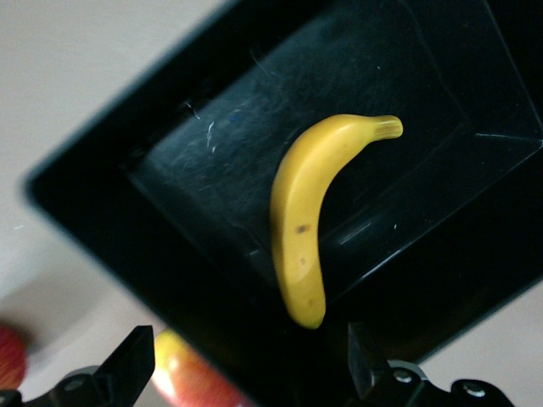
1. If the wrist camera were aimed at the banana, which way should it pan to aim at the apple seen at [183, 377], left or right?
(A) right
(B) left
B
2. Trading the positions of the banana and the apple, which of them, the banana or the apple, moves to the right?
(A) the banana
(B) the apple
B
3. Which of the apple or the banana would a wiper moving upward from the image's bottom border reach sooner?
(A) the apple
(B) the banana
A
